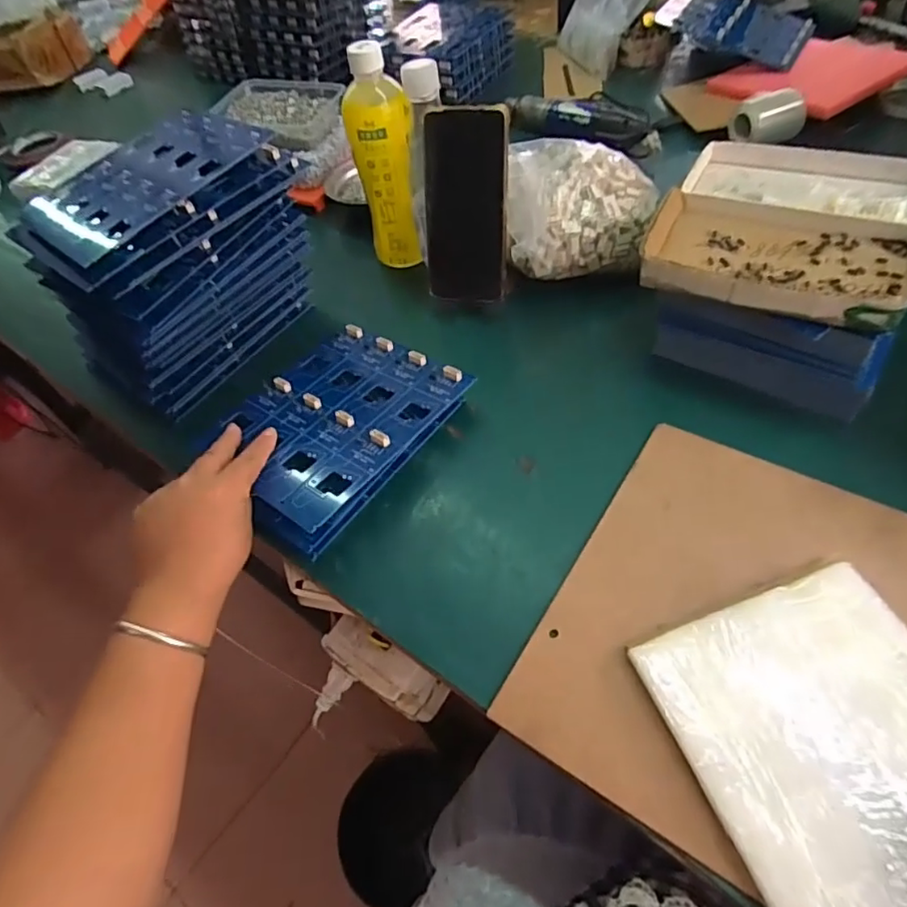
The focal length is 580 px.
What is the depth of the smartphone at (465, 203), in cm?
55.1
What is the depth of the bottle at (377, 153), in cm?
57.5
